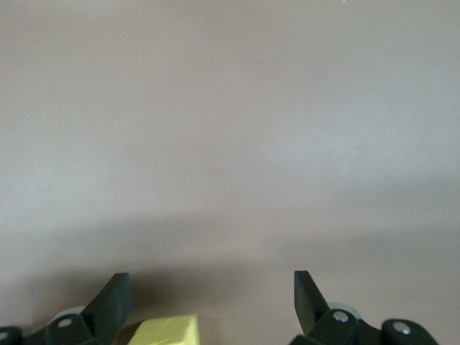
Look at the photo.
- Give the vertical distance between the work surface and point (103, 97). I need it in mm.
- 0mm
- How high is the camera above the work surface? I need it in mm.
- 314mm
